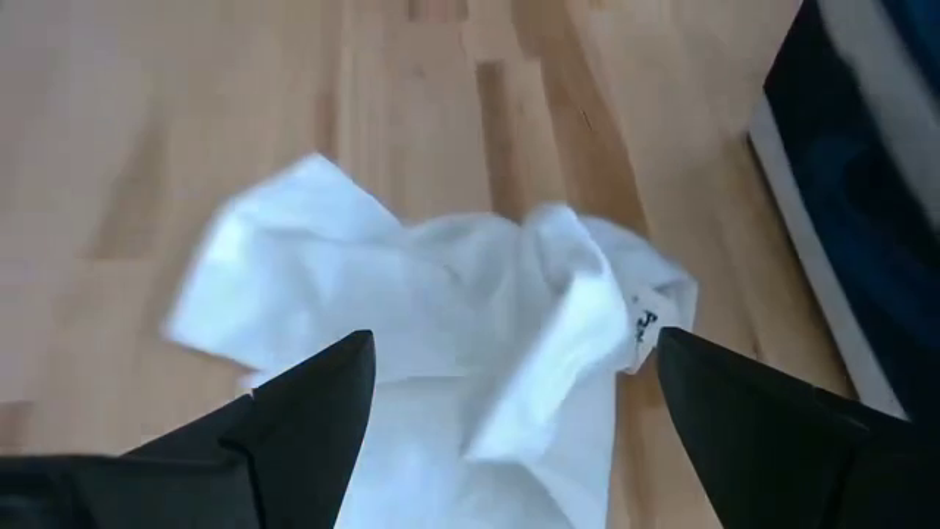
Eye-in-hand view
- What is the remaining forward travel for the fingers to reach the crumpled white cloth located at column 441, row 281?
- 13.8 cm
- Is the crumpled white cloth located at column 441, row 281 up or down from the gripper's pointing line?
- Down
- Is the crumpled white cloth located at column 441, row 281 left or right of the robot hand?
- Left
